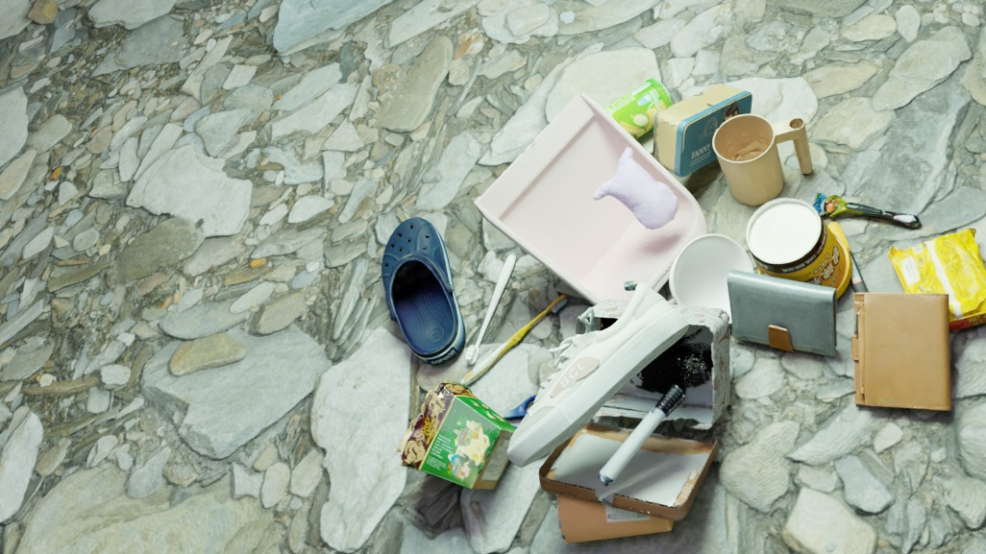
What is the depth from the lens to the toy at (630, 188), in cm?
116.0
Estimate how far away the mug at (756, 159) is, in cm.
120.7
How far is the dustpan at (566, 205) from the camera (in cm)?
117.2
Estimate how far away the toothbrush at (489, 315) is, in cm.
126.0
